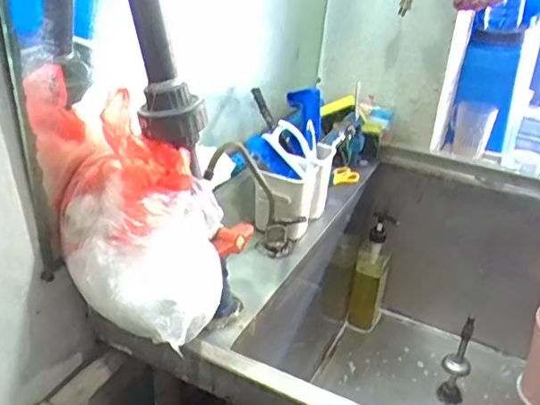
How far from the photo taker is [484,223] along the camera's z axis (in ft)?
3.916

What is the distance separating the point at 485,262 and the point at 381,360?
0.326 meters

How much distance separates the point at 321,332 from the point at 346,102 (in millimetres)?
594

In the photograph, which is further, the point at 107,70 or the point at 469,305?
the point at 469,305

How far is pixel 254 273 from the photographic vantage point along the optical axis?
787 millimetres

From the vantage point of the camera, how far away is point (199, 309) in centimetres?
54.6

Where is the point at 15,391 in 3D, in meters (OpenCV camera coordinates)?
(-0.298, 0.221, 0.636)

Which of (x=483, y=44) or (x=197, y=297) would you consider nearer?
(x=197, y=297)

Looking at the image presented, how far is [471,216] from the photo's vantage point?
119.6 centimetres

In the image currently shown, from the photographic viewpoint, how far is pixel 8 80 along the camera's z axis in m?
0.496

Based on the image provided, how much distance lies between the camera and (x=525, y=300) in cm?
123.7

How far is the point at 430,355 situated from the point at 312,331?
11.35 inches

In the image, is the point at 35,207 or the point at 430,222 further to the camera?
the point at 430,222

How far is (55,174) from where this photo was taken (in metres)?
0.602

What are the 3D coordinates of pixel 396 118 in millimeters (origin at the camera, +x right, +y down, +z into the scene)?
(284, -188, 1217)

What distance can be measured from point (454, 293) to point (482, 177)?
0.313 meters

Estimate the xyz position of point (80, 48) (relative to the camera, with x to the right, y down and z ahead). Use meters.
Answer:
(-0.213, -0.173, 0.611)

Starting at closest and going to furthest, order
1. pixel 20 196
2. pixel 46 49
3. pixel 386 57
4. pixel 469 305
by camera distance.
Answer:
pixel 46 49, pixel 20 196, pixel 386 57, pixel 469 305

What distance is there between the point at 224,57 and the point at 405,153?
45.0 cm

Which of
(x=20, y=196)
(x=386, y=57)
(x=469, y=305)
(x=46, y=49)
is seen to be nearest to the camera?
(x=46, y=49)

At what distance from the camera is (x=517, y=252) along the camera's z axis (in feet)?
3.882

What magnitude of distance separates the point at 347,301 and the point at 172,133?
0.852 m

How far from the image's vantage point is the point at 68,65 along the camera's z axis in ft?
2.057
